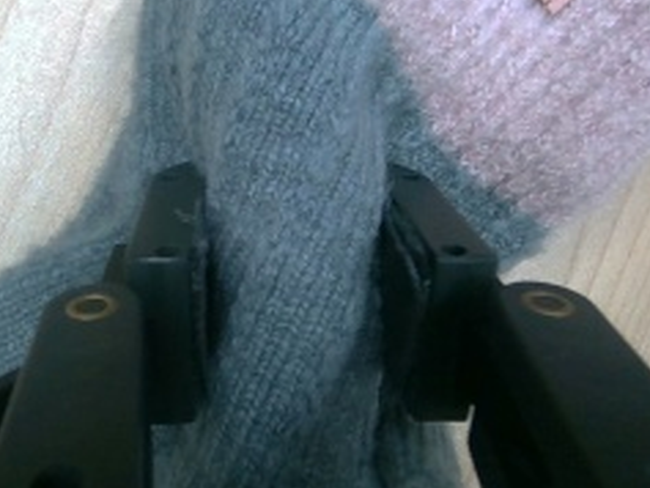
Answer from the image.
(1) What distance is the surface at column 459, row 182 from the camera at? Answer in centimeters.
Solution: 9.1 centimeters
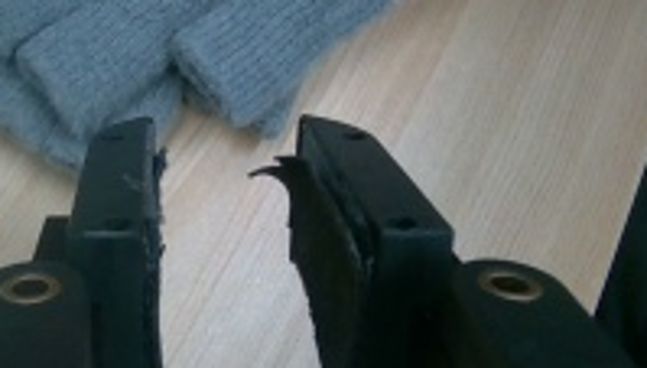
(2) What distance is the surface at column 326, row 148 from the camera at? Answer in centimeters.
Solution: 10.0 centimeters
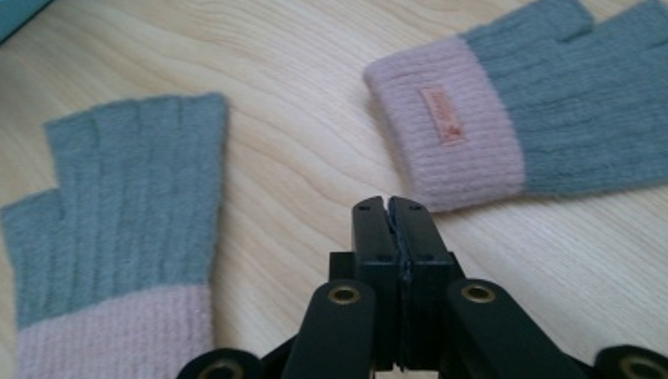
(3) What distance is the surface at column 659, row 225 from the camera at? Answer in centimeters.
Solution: 16.2 centimeters
